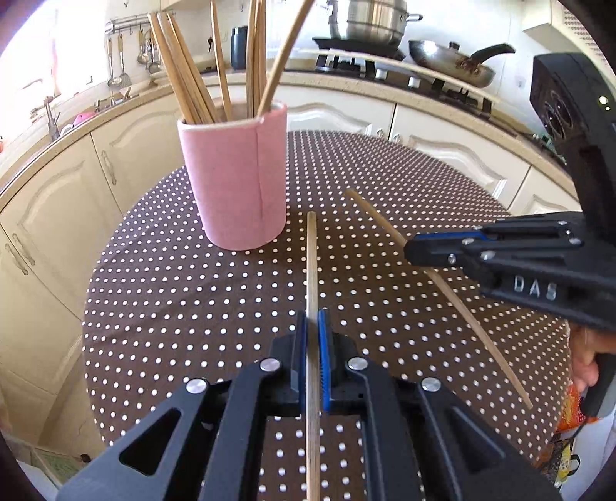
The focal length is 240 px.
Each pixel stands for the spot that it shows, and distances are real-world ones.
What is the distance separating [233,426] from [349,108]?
68.9cm

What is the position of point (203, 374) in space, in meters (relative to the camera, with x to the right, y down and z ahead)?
(-0.069, 0.075, 0.130)

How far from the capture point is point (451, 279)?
19.6 cm

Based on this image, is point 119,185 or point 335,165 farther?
point 119,185

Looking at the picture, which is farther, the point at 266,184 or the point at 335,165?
the point at 335,165

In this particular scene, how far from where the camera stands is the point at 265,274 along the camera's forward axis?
18.5 centimetres

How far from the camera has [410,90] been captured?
0.487 m

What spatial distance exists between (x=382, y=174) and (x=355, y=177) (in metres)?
0.044

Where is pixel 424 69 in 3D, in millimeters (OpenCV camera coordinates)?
(332, -544, 463)

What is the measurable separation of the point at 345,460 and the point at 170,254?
0.215m

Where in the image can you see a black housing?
(569, 115)

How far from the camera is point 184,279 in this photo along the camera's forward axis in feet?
0.582

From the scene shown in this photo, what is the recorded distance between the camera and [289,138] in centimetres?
37.0

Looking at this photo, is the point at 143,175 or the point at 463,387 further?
the point at 143,175

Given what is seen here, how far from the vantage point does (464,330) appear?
16.1 centimetres

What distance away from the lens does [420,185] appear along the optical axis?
0.982ft

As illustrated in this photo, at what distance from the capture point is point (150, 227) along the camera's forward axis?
0.706 feet

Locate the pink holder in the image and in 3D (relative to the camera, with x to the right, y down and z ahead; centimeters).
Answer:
(236, 185), at (-5.0, -5.0, 15.3)

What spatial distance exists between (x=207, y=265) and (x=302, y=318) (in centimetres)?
11.6
